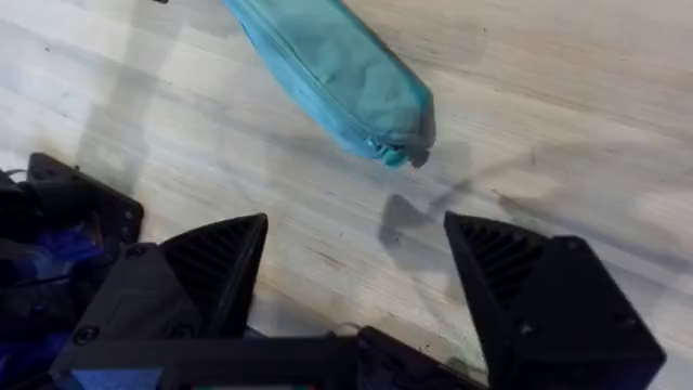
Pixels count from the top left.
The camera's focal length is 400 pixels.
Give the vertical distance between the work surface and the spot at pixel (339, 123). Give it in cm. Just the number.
9.0
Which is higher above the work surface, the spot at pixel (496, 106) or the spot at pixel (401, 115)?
spot at pixel (401, 115)
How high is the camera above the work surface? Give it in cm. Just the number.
35.0
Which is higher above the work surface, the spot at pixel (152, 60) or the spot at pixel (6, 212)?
spot at pixel (6, 212)
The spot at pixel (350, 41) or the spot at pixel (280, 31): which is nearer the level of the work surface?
spot at pixel (350, 41)
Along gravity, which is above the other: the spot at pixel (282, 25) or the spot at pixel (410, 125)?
spot at pixel (282, 25)
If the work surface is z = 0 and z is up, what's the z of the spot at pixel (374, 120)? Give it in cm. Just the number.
7.7
